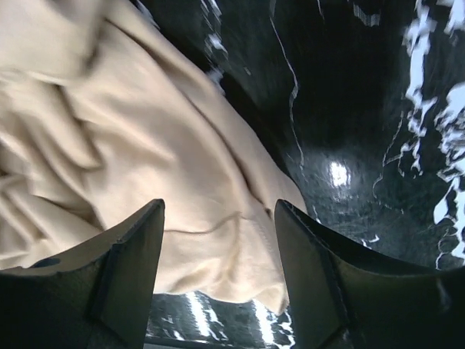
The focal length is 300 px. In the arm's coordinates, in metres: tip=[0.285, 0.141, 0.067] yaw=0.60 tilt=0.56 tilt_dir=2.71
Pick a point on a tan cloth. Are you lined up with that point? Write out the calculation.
Tan cloth: pixel (98, 122)
Going straight down, the gripper lands at: (232, 186)
Gap right in the image ≈ -0.087 m
Gap up in the image ≈ 0.030 m
Image right, in the arm's axes = (cos(yaw), sin(yaw)) = (cos(0.60), sin(0.60)) = (0.825, 0.565)
Image up, in the arm's axes = (-sin(yaw), cos(yaw)) = (-0.565, 0.825)
Move = gap right · image right + gap up · image up = -0.087 · (0.825, 0.565) + 0.030 · (-0.565, 0.825) = (-0.089, -0.024) m
Goal = tip + move = (0.285, 0.141) + (-0.089, -0.024) = (0.196, 0.117) m
Distance to move = √((-0.089)² + (-0.024)²) = 0.092 m
Lined up (within 0.02 m)? 0.092 ≥ 0.02, so no
